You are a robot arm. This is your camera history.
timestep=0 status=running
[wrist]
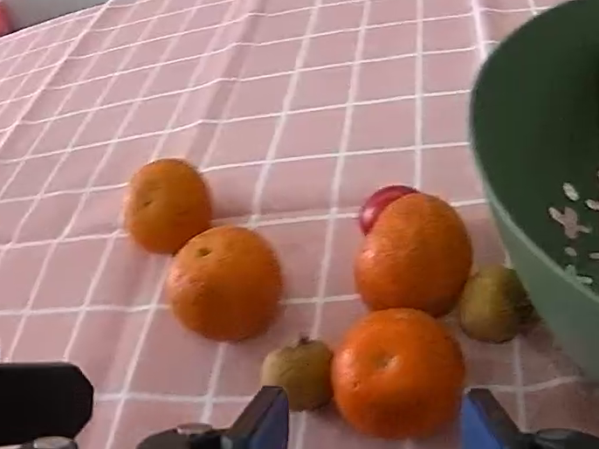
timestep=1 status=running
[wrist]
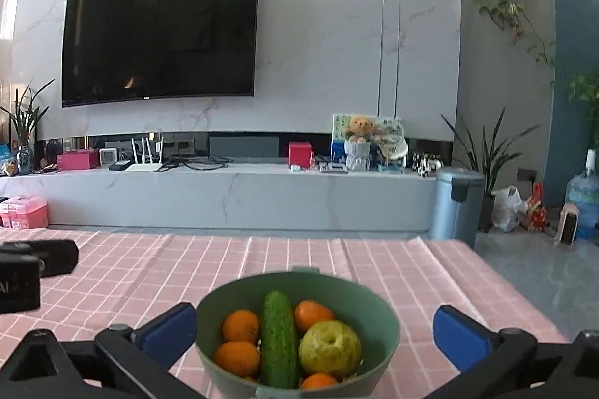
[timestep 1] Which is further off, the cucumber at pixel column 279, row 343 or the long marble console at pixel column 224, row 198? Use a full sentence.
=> Of the two, the cucumber at pixel column 279, row 343 and the long marble console at pixel column 224, row 198, the farther is the long marble console.
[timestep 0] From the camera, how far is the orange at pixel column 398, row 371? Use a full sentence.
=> By my estimate, the orange at pixel column 398, row 371 is 7.7 inches from the camera.
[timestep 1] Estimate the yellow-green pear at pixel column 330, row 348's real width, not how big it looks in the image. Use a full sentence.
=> The estimated width of the yellow-green pear at pixel column 330, row 348 is 2.4 inches.
